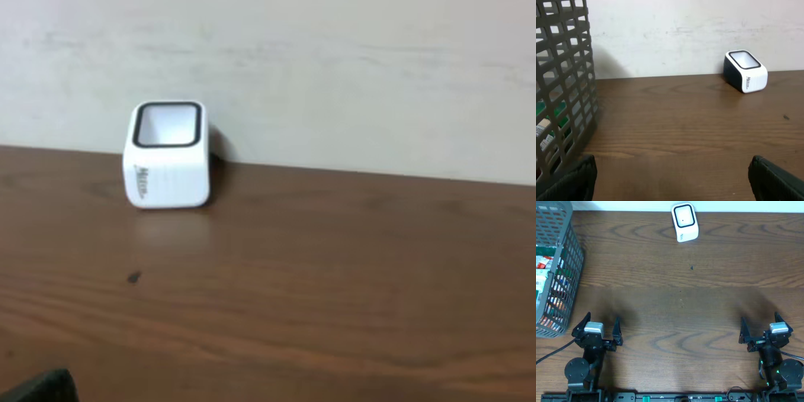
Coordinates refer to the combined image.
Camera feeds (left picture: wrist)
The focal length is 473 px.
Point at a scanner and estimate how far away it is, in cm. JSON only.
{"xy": [169, 156], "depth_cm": 47.9}
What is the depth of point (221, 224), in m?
0.483
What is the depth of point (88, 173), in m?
0.581
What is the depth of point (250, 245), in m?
0.448
